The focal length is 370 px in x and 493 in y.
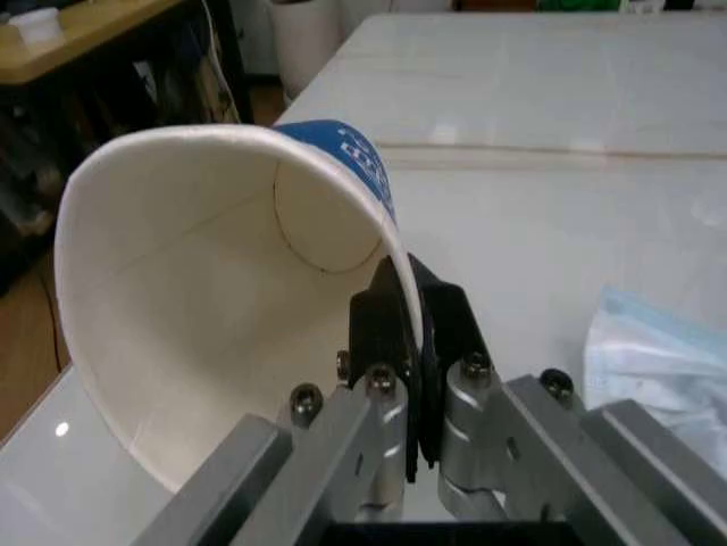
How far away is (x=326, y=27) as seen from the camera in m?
1.999

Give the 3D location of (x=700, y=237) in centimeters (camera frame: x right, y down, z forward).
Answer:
(23.8, -1.8, 25.7)

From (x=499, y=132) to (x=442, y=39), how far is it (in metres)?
0.239

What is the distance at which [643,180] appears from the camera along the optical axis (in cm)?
30.1

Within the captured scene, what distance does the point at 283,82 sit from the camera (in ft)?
7.039

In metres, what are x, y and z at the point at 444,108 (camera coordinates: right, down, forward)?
(0.093, -0.136, 0.410)

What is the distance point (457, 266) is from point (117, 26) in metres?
1.118

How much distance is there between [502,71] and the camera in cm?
45.8

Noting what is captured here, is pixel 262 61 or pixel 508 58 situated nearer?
pixel 508 58

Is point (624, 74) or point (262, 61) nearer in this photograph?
point (624, 74)

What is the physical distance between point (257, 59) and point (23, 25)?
1.825m

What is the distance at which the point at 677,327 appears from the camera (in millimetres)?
192

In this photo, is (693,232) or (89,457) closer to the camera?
(89,457)

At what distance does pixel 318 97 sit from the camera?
1.520 ft

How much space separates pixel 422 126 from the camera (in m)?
0.390

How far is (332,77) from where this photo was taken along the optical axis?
499 mm

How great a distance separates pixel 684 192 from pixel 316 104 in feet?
1.203
